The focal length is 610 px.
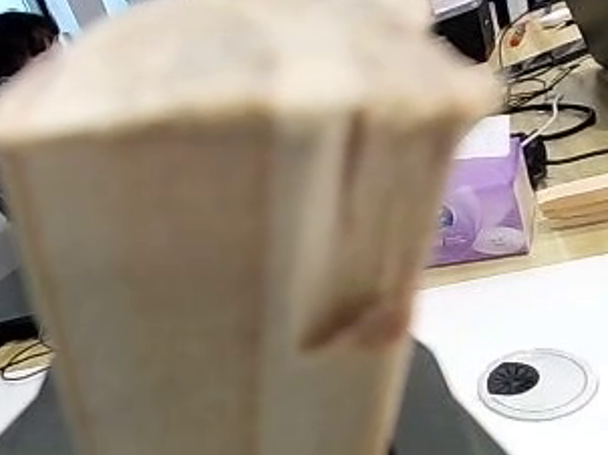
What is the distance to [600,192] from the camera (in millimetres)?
471

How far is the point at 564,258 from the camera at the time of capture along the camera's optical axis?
1.486 feet

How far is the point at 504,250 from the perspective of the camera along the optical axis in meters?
0.477

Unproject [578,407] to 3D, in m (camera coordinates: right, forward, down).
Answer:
(0.134, 0.308, 0.089)

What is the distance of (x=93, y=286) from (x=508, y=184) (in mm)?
452

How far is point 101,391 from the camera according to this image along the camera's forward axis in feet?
0.162

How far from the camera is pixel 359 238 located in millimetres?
47

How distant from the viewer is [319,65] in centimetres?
4.4

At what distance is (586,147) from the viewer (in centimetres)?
62.7

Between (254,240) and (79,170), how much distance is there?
0.013m

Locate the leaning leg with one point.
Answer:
[246,427]

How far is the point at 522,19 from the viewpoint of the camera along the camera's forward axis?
52.99 inches

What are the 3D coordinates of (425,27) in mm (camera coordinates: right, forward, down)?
(9, 50, -15)

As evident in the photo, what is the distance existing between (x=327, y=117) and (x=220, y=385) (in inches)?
0.92
